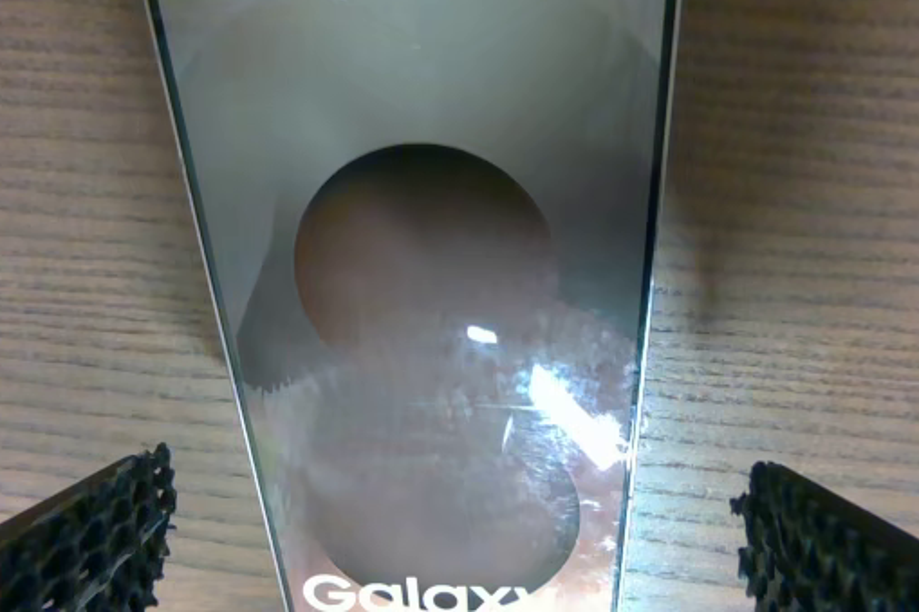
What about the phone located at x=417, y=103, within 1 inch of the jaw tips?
No.
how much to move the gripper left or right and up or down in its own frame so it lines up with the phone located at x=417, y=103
Left by 7 mm, then up by 58 mm.
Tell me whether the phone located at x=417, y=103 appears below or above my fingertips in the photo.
Above.
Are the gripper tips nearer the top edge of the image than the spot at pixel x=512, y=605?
Yes.
